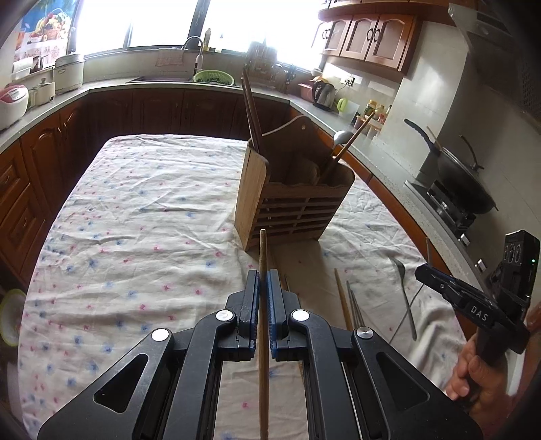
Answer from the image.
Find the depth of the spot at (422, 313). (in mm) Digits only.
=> 280
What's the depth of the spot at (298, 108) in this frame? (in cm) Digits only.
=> 117.0
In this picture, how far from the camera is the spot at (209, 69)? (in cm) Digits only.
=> 139.2
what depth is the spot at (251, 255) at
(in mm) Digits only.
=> 302
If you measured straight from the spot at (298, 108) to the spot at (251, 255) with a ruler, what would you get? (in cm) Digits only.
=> 118.7
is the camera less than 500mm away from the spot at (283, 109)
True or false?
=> false
